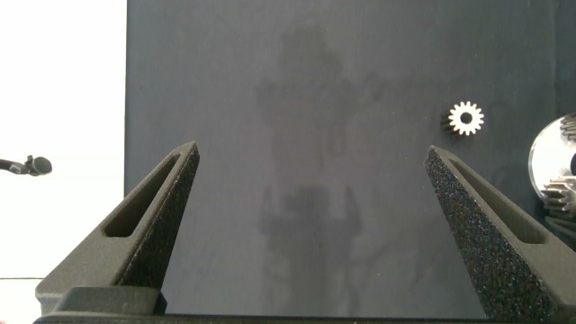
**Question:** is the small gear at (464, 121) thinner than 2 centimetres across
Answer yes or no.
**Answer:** no

